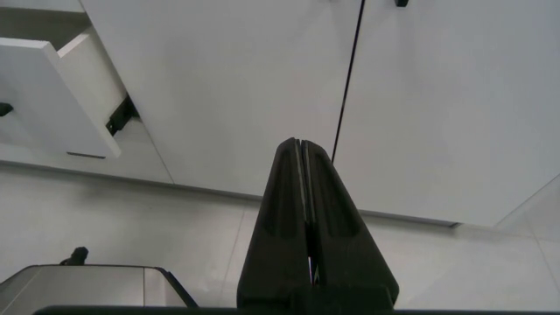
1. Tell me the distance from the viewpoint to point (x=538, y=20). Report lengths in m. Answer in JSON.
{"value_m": 0.332}
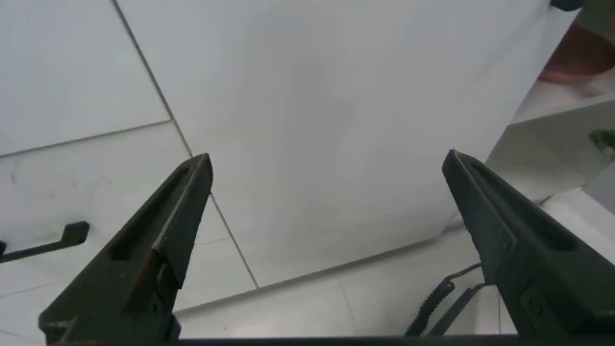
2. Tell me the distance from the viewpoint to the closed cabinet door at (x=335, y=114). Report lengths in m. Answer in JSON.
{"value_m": 0.287}
